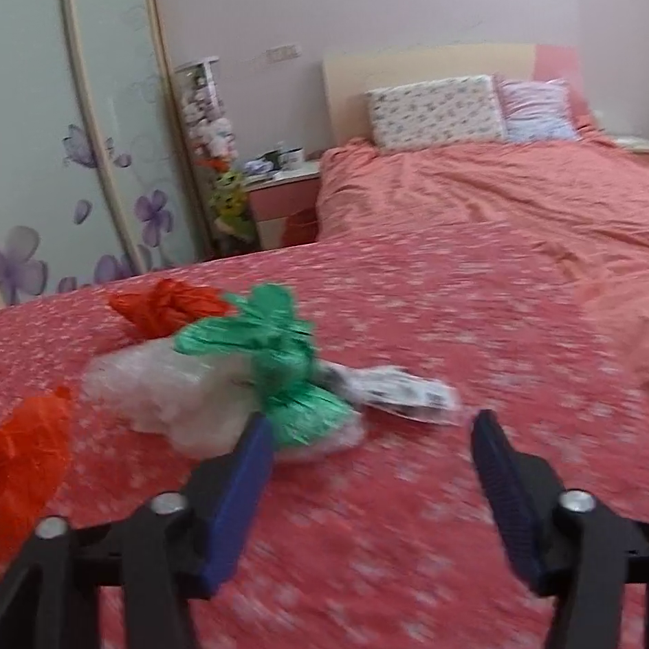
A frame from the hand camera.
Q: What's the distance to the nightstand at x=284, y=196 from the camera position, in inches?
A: It's about 79.4 inches away.
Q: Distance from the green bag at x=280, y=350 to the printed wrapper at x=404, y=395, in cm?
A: I'd say 7.7 centimeters.
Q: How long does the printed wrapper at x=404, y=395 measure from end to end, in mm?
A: Looks like 83 millimeters.
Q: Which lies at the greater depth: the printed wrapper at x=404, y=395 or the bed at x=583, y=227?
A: My answer is the bed.
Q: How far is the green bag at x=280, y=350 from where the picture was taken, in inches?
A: I'd estimate 8.8 inches.
